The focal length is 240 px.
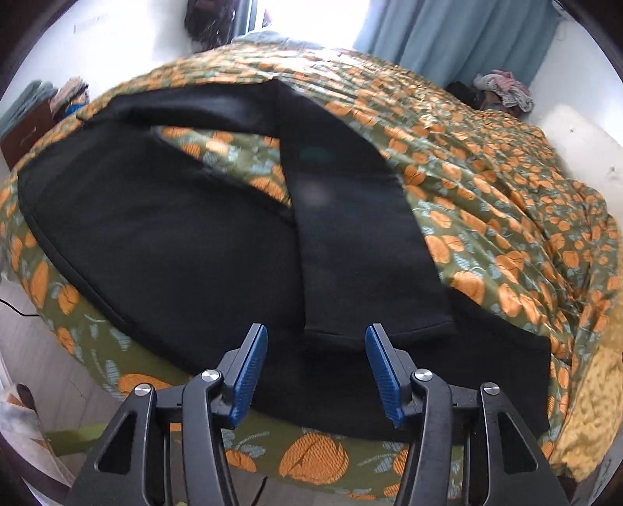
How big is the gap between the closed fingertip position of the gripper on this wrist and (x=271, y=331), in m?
0.043

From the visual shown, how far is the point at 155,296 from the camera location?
0.149m

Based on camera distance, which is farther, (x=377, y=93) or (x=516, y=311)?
(x=377, y=93)

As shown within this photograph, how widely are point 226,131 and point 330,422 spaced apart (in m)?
0.359

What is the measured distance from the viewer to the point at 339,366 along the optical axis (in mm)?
153

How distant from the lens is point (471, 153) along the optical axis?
45.0cm

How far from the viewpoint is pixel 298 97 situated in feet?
0.994

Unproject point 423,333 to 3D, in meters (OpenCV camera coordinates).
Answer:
(0.086, 0.052, 0.172)

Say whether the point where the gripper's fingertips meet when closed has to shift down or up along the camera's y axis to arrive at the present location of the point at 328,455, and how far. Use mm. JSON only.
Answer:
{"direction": "down", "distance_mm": 88}

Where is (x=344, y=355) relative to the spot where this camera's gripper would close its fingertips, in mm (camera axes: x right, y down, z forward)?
(19, 24, 28)

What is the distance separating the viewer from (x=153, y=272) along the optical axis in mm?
159

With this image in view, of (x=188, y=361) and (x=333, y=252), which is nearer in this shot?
(x=188, y=361)

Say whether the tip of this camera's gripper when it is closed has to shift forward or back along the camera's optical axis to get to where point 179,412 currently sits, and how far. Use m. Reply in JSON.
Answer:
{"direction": "back", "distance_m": 0.067}

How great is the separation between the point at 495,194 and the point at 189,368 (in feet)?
1.787

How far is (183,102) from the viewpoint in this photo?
0.974ft

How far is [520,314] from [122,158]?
54.3cm

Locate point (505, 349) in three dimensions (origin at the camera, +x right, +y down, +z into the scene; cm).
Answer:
(19.9, 8.5, 18.4)

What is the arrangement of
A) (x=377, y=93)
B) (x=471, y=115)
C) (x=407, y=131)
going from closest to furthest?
(x=407, y=131)
(x=377, y=93)
(x=471, y=115)

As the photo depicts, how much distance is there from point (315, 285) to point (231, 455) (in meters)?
0.139

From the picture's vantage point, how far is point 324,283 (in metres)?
0.183

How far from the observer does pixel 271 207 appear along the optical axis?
22.0 cm

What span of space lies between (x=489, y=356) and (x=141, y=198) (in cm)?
38.2

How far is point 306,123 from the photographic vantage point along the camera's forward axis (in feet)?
0.952

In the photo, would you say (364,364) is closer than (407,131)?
Yes

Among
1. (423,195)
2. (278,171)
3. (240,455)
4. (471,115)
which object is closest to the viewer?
(240,455)

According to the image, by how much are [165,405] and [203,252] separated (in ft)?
0.453

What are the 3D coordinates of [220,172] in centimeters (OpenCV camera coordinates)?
(-10.4, -10.5, 23.4)
